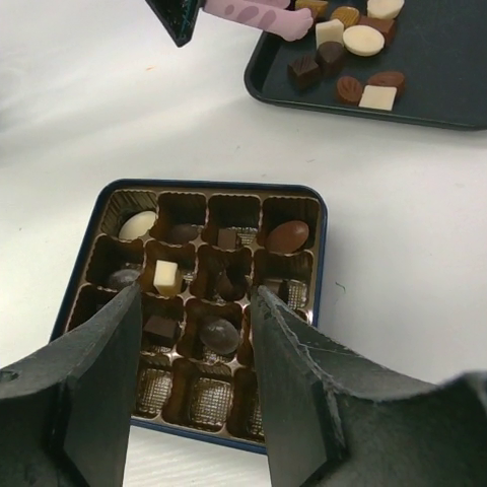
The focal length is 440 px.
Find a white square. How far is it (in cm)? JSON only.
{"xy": [379, 95], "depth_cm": 38.7}
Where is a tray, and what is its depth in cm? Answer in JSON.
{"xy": [197, 386], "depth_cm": 32.4}
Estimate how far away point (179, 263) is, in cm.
35.0
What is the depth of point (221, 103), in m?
0.452
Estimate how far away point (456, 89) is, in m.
0.389
